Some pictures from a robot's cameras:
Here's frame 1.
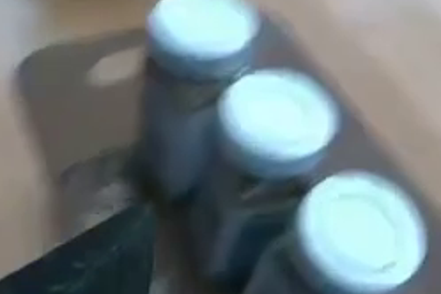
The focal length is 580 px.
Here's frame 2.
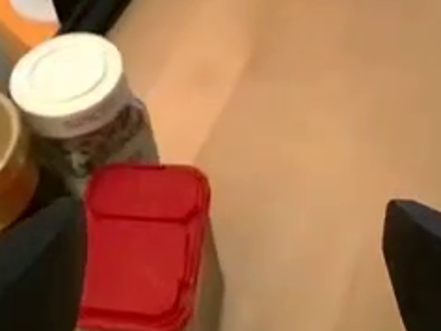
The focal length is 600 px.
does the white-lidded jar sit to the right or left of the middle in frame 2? left
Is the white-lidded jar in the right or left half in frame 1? right
